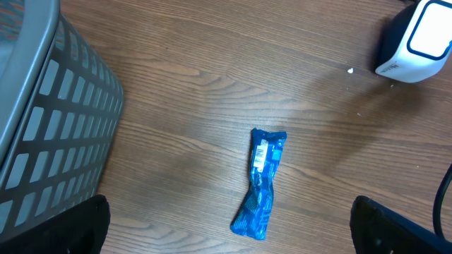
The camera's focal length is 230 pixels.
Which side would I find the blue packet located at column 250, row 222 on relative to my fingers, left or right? right
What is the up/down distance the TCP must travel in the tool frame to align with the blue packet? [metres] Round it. 0.24 m down
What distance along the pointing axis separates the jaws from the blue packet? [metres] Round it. around 0.20 m
